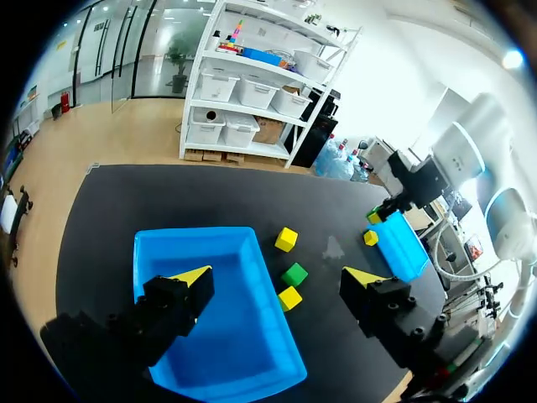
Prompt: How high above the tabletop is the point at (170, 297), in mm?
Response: ~193 mm

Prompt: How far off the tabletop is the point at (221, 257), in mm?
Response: ~0 mm

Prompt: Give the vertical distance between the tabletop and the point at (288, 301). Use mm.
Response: ~27 mm

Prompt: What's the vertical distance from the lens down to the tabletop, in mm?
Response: ~275 mm

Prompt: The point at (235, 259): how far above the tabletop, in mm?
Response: ~0 mm

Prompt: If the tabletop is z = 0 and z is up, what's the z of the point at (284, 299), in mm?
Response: ~27 mm

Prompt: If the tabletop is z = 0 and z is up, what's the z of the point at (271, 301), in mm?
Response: ~56 mm

